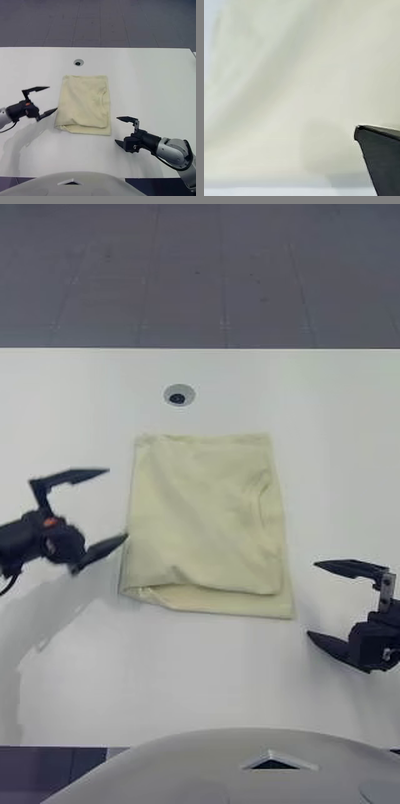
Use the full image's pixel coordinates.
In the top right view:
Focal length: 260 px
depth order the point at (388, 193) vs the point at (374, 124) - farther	point at (374, 124)
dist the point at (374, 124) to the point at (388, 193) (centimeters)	6.3
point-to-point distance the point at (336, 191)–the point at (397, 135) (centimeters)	7.1
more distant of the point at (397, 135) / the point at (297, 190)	point at (297, 190)
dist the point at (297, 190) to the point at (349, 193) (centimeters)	3.7
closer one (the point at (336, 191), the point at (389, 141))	point at (389, 141)
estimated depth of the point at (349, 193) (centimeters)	13.7
